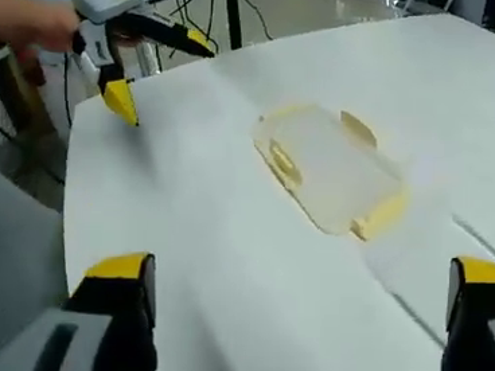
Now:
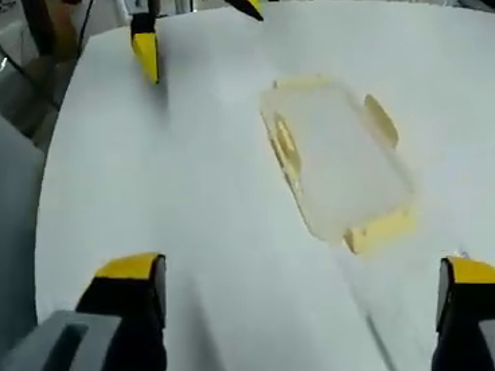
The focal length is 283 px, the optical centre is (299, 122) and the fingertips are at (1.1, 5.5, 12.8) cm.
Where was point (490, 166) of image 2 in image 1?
[466, 146]
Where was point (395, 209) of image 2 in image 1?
[389, 198]
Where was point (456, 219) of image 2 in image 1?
[447, 194]
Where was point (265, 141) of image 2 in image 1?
[264, 167]
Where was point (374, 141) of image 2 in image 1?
[356, 147]
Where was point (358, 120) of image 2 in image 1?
[339, 133]
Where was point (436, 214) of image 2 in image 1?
[428, 194]
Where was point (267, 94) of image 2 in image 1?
[256, 128]
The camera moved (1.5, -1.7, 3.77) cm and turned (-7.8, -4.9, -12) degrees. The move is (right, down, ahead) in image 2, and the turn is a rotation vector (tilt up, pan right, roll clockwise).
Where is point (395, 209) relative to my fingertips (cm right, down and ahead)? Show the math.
Same point in image 1: (389, 198)
Lens distortion: small
Without the rotation = (389, 198) rotated by (7.8, 4.9, 12) degrees = (399, 179)
Parallax in y = 179 - 209 = -30 px
Pixels from centre = 179 - 122 = 57 px
Depth = (focal length * move down - pixels from centre * move ahead) / parallax = (283 * (-1.7) - 57 * 3.77) / (-30) = (-481.1 - 214.89) / (-30) = -695.99 / (-30) = 23.2 cm
Right of the camera ~ 8.5 cm
Down from the camera ~ 7.7 cm
From the fingertips = (right, down, depth) - fingertips = (8.5, 7.7, 23.2) - (1.1, 5.5, 12.8) = (7.4, 2.2, 10.4) cm
Is that point where the fingertips would close? no
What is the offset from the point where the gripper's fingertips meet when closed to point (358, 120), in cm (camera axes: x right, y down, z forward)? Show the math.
Same point in image 1: (339, 133)
Lens distortion: too large to triangulate
Estimated depth ~ 30.3 cm
Right of the camera = (x - centre x) * depth / focal length = (358 - 299) * 30.3 / 283 = 6.3 cm
Down from the camera = (y - centre y) * depth / focal length = (120 - 122) * 30.3 / 283 = -0.2 cm
From the fingertips = (right, down, depth) - fingertips = (6.3, -0.2, 30.3) - (1.1, 5.5, 12.8) = (5.2, -5.7, 17.5) cm
Is that point where the fingertips would close? no
